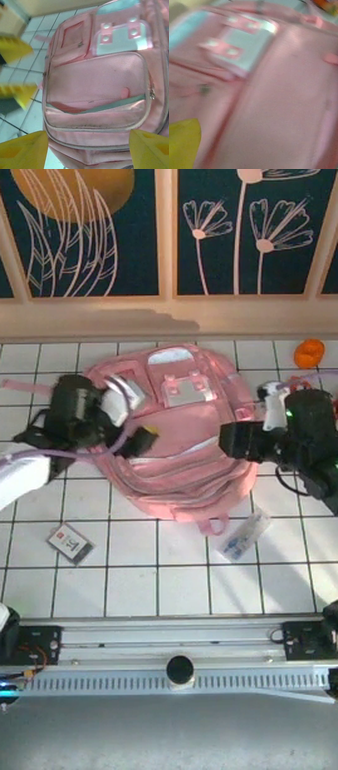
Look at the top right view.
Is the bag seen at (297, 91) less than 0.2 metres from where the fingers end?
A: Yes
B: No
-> A
